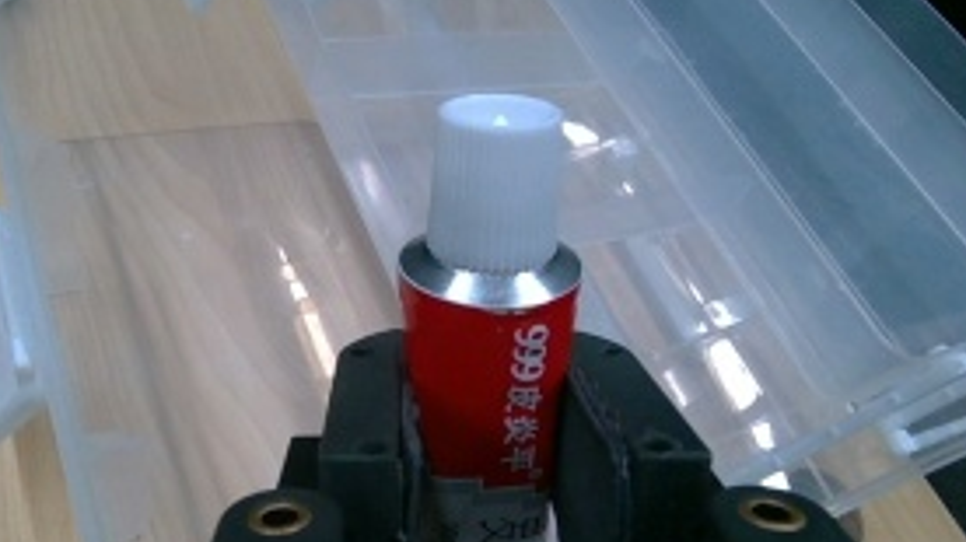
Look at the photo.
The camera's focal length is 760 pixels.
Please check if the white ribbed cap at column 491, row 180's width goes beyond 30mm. no
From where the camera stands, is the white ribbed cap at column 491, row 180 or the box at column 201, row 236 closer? white ribbed cap
